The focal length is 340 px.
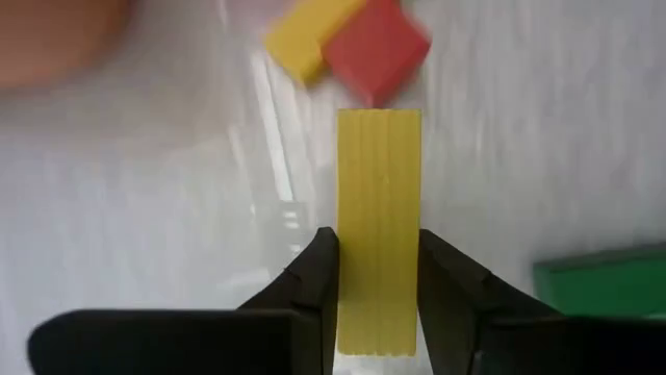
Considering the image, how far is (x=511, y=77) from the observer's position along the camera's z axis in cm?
14.6

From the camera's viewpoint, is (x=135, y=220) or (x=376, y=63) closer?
(x=376, y=63)

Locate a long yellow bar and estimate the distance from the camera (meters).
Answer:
[379, 188], 0.094 meters

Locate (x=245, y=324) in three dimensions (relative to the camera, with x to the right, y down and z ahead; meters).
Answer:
(-0.010, 0.014, 0.036)

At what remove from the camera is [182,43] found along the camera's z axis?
0.157 metres

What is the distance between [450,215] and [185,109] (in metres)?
0.131

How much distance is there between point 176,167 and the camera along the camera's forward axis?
159 mm

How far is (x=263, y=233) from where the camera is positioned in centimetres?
15.7

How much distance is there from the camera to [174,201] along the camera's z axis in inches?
6.28

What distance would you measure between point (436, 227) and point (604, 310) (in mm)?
71

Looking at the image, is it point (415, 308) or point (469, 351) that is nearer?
point (469, 351)

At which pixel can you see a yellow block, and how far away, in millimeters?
(307,38), 135 millimeters

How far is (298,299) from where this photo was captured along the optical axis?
0.064 m

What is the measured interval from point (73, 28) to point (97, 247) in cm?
9.8

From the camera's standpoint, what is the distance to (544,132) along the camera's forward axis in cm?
14.5

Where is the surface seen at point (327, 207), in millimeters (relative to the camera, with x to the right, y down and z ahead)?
(-4, 8, 154)

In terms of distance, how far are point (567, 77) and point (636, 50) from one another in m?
0.029

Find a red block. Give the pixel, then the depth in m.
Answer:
(377, 47), 0.120 m

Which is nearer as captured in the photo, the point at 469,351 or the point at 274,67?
the point at 469,351

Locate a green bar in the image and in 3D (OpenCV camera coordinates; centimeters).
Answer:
(603, 280), at (10.5, 3.5, 13.1)

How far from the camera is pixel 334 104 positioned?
0.152 meters
